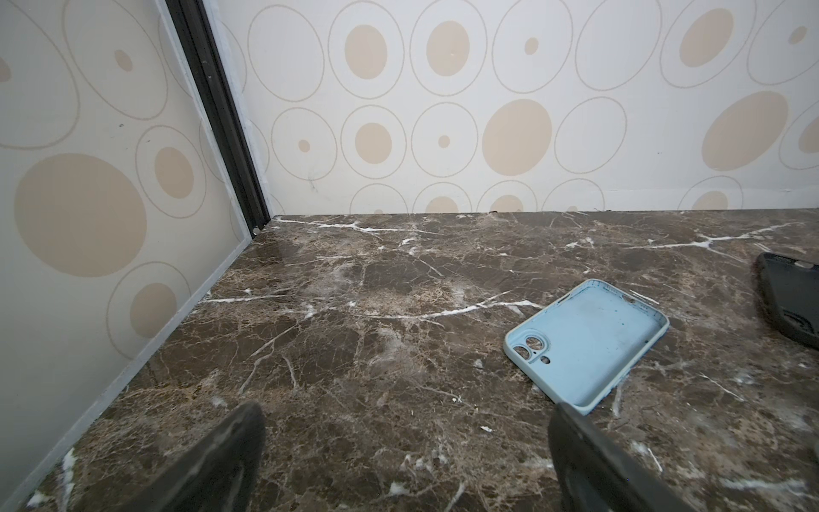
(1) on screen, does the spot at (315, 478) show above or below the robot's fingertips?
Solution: below
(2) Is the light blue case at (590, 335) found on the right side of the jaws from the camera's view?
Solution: yes
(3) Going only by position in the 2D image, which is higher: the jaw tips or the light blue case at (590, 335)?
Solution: the light blue case at (590, 335)
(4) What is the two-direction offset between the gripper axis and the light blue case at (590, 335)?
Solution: right: 167 mm, down: 86 mm
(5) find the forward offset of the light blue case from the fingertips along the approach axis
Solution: 136 mm
